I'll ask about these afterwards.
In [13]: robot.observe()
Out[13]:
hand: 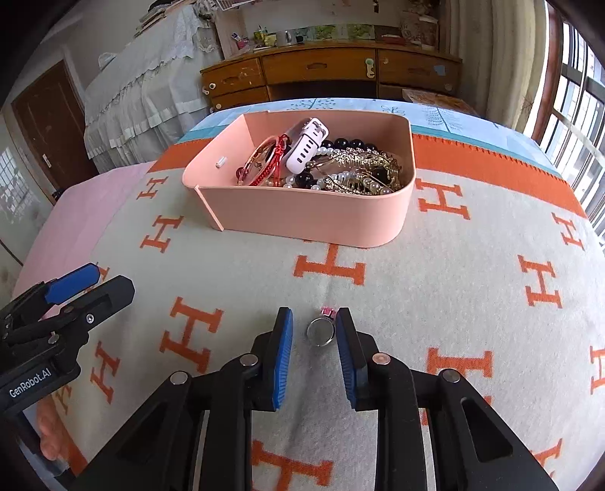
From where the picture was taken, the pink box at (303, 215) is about 14.3cm away.
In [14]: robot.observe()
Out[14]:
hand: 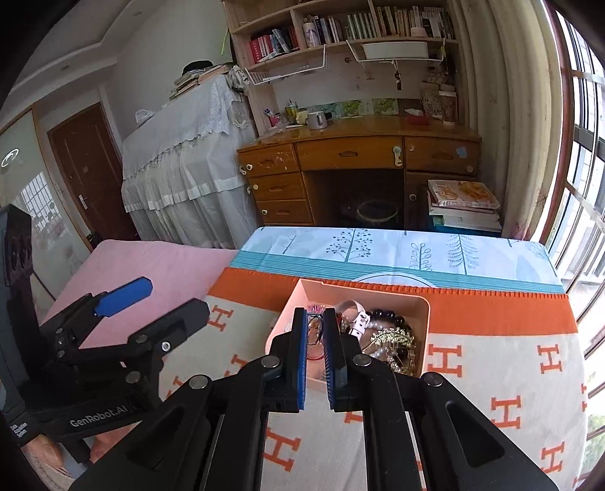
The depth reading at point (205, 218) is 138.6cm.
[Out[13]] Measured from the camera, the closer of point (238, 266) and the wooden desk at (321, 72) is point (238, 266).
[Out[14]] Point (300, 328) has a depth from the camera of 9.7cm.
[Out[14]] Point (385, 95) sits 108.9cm from the camera.
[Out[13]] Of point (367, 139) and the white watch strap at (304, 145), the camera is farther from point (367, 139).
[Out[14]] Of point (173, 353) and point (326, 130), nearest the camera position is point (173, 353).
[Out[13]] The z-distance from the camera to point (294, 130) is 20.3cm.
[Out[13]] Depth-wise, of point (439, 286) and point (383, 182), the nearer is point (439, 286).
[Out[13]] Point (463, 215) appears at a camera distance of 15.9cm.
